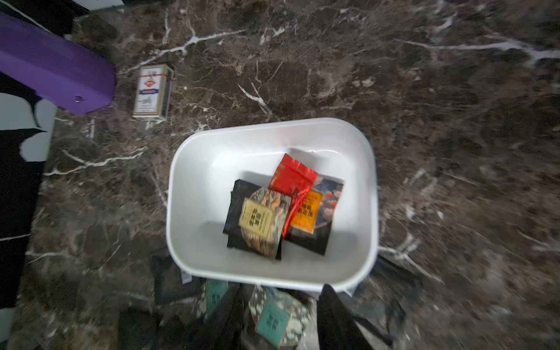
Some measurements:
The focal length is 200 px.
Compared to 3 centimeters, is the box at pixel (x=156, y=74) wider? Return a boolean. true
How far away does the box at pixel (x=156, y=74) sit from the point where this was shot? It's roughly 338 millimeters from the lens.
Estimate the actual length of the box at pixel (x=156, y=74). 92 millimeters end to end.
